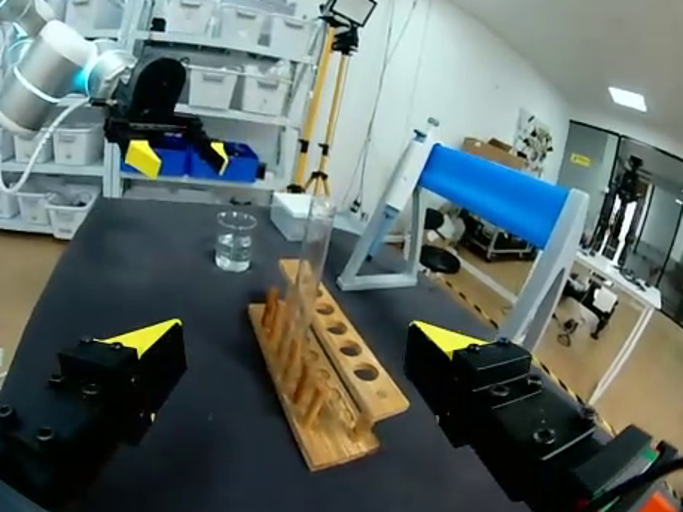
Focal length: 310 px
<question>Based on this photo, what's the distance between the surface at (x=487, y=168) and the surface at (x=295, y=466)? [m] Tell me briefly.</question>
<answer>Close to 0.383 m.</answer>
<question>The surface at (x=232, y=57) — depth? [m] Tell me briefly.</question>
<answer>Approximately 1.757 m.</answer>
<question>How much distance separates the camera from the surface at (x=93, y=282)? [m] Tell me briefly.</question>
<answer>Depth: 0.350 m.</answer>
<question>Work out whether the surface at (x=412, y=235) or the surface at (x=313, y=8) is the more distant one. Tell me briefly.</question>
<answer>Looks like the surface at (x=313, y=8).</answer>
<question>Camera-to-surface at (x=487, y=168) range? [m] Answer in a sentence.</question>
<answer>The surface at (x=487, y=168) sits about 0.352 m away.</answer>
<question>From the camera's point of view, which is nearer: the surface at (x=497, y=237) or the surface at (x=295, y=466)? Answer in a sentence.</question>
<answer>It looks like the surface at (x=295, y=466) is nearer.</answer>
